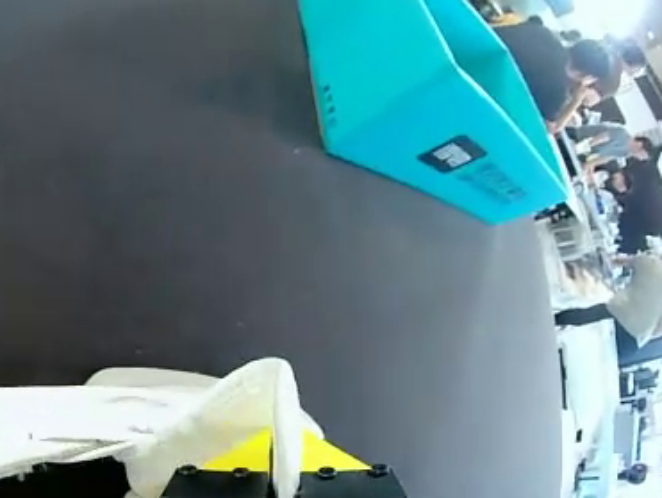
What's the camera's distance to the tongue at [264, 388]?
approx. 11.4 centimeters
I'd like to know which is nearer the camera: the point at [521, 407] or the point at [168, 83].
the point at [168, 83]
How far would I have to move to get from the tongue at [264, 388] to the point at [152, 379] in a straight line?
approx. 8.8 centimeters
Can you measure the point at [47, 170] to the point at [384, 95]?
approx. 24.0 centimeters
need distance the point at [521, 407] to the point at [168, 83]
approx. 59.7 centimeters
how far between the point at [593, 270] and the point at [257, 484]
approx. 347.1 centimeters
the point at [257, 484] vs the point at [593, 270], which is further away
the point at [593, 270]
